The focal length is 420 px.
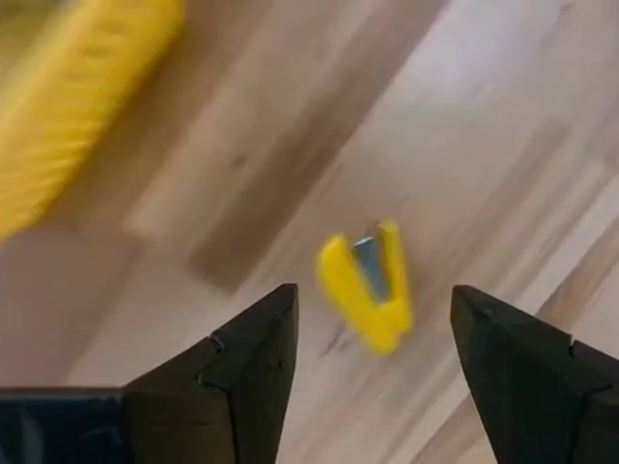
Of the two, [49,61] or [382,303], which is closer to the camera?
[49,61]

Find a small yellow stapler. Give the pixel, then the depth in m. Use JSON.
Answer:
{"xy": [366, 284], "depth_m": 0.140}

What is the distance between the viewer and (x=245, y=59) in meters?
0.138

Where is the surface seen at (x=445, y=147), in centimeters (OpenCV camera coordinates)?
(4.6, -2.9, 13.9)

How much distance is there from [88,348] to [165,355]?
0.093ft

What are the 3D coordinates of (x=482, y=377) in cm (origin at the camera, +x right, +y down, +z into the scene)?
(3.4, 2.9, 8.0)

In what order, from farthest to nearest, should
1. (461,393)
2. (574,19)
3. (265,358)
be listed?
(461,393), (574,19), (265,358)

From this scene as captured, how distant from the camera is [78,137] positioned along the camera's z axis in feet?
0.420

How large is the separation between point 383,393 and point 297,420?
0.113 ft

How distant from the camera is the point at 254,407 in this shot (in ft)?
0.234

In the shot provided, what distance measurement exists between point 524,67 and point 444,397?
0.394 ft

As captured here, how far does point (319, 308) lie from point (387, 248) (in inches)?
1.31

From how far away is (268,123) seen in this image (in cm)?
14.1

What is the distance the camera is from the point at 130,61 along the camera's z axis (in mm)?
122

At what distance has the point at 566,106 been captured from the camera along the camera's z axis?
134 millimetres

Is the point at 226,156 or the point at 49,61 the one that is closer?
the point at 49,61

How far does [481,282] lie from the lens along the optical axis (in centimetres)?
14.5

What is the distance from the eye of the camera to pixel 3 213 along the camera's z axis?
0.120 m
